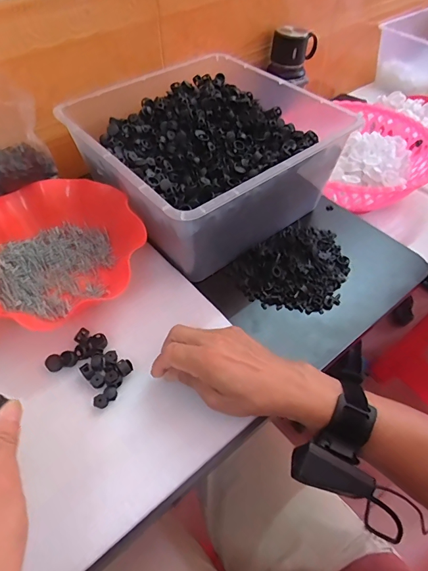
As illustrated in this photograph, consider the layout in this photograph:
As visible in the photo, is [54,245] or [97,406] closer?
[97,406]

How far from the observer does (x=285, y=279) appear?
19.26 inches

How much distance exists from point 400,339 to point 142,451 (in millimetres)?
1223

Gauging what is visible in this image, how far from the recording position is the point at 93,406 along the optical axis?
0.390 meters

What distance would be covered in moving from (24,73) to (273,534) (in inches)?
26.49

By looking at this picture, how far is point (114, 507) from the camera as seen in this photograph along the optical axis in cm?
34.4

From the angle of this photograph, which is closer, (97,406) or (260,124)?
(97,406)

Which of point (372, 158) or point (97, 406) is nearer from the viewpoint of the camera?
point (97, 406)

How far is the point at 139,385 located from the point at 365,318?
0.911ft

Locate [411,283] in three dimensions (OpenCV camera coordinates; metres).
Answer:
(0.254, -0.003, 0.497)

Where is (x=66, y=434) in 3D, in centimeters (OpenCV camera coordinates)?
(-14.1, 14.2, 37.7)

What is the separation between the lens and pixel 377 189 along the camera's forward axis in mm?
611

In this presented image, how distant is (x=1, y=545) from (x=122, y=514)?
0.122 m

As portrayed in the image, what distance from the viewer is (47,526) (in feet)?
1.076

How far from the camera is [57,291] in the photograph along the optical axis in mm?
478

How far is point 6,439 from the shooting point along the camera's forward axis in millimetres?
277

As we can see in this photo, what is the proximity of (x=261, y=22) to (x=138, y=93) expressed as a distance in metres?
0.320

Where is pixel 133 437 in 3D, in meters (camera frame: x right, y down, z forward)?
(-0.077, 0.145, 0.379)

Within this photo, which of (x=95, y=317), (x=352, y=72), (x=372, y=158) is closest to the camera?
(x=95, y=317)

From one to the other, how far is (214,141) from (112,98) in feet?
0.513

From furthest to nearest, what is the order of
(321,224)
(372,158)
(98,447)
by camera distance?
(372,158) > (321,224) > (98,447)

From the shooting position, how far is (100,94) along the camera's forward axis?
0.537 m

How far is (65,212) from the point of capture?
531 millimetres
